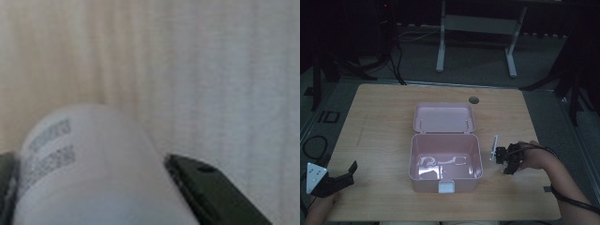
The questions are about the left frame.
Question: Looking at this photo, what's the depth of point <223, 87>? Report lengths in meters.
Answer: I'd say 0.133 m.

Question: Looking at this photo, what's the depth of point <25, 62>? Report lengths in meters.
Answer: I'd say 0.117 m.

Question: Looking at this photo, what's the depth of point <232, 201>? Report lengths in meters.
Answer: I'd say 0.087 m.

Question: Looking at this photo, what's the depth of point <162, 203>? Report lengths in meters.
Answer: I'd say 0.075 m.

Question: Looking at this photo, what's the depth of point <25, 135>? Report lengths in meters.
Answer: I'd say 0.122 m.

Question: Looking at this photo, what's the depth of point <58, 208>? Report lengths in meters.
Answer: I'd say 0.071 m.

